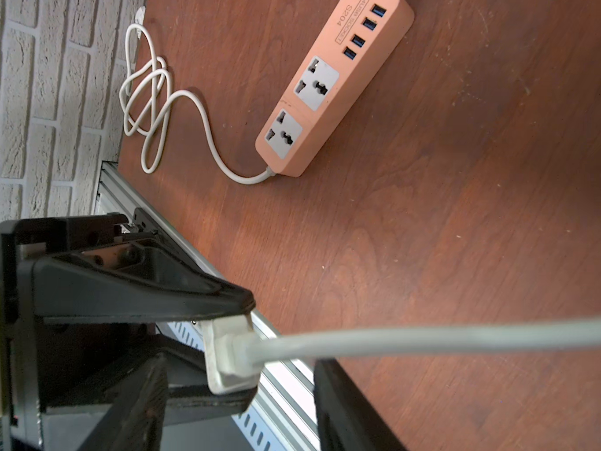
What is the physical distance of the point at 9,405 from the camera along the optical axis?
10.9 centimetres

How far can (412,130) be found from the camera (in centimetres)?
24.5

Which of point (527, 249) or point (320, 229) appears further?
point (320, 229)

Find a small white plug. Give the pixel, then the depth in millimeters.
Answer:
[229, 360], 99 millimeters

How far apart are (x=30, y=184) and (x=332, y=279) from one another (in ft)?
2.014

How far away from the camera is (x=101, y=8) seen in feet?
1.545

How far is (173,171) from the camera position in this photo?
43.1 cm

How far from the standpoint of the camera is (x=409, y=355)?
25.4 cm

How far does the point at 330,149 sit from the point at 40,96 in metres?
0.556

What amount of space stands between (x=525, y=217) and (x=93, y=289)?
0.244m

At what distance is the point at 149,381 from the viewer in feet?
0.256

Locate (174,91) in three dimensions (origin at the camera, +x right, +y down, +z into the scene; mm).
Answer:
(-196, -195, 424)

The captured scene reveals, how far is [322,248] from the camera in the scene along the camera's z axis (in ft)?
0.961

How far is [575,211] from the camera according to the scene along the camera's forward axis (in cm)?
20.1

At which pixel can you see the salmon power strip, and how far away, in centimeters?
(332, 85), 24.8 centimeters

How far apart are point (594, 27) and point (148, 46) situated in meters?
0.544

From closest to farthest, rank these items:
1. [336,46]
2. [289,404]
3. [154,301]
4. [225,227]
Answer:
[154,301] < [336,46] < [289,404] < [225,227]

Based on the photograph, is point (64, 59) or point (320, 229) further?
point (64, 59)

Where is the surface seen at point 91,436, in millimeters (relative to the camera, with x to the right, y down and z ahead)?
(-46, 43, 59)
